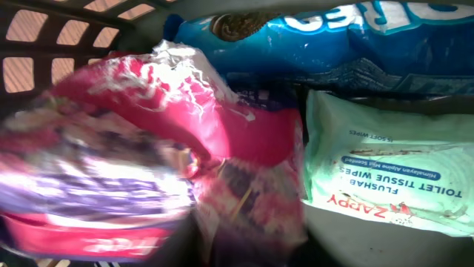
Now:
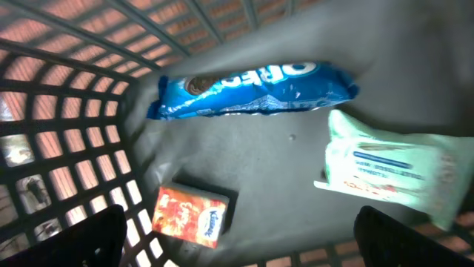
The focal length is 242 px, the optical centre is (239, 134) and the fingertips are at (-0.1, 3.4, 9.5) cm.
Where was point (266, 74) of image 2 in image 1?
[373, 15]
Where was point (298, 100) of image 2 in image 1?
[427, 75]
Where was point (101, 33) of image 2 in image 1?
out of view
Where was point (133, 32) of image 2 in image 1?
out of view
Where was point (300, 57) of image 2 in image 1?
out of view
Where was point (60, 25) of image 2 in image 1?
out of view
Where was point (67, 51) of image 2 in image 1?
out of view
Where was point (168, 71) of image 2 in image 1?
[182, 9]
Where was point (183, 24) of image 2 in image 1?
out of view
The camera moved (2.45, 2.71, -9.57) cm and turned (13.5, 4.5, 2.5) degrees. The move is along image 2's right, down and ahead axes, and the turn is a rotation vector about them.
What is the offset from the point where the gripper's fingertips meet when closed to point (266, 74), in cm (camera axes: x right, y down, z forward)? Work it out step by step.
In image 1: (373, 15)
Lens distortion: small
With the camera's turn undone = (373, 15) rotated by (-13.5, -4.5, -2.5) degrees = (336, 78)
Parallax in x = 336 - 266 = 70 px
Pixels from centre = 336 - 239 = 97 px
Depth = (focal length × move right - pixels from centre × move ahead) / parallax = (242 × 2.45 - 97 × (-9.57)) / 70 = (592.9 - (-928.29)) / 70 = 1521.19 / 70 = 21.7 cm
Right of the camera = (x - centre x) × depth / focal length = (266 - 239) × 21.7 / 242 = 2.4 cm
Down from the camera = (y - centre y) × depth / focal length = (74 - 134) × 21.7 / 242 = -5.4 cm
From the fingertips = (right, down, depth) - fingertips = (2.4, -5.4, 21.7) - (-0.1, 3.4, 9.5) = (2.5, -8.8, 12.2) cm
Between the fingers? no
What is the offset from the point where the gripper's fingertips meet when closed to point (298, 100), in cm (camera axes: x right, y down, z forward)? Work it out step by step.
In image 1: (427, 75)
Lens distortion: small
With the camera's turn undone = (427, 75) rotated by (-13.5, -4.5, -2.5) degrees = (392, 128)
Parallax in x = 392 - 298 = 94 px
Pixels from centre = 392 - 239 = 153 px
Depth = (focal length × move right - pixels from centre × move ahead) / parallax = (242 × 2.45 - 153 × (-9.57)) / 94 = (592.9 - (-1464.21)) / 94 = 2057.11 / 94 = 21.9 cm
Right of the camera = (x - centre x) × depth / focal length = (298 - 239) × 21.9 / 242 = 5.3 cm
Down from the camera = (y - centre y) × depth / focal length = (100 - 134) × 21.9 / 242 = -3.1 cm
From the fingertips = (right, down, depth) - fingertips = (5.3, -3.1, 21.9) - (-0.1, 3.4, 9.5) = (5.4, -6.5, 12.4) cm
Between the fingers? no
